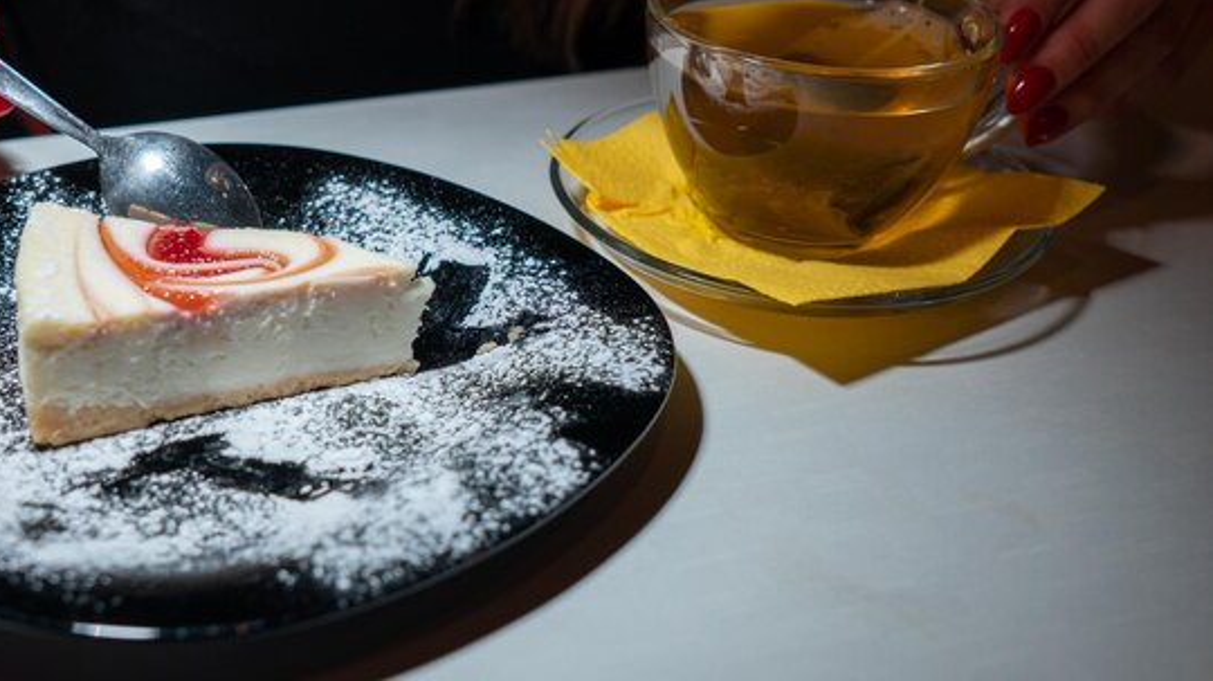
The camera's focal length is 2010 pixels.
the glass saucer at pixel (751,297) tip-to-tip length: 12.8 centimeters.
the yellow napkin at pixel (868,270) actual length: 13.8 centimeters.
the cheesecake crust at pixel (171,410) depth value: 48.3 centimeters.
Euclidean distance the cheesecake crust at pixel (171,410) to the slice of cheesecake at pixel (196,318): 2.3 centimeters.
